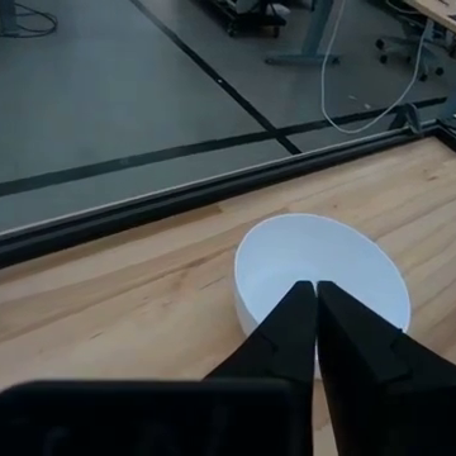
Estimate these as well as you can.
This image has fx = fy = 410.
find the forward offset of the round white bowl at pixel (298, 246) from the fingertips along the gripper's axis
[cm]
Around 27.9 cm.

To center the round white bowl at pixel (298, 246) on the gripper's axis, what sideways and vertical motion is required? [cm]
0.7 cm to the right; 9.6 cm down.

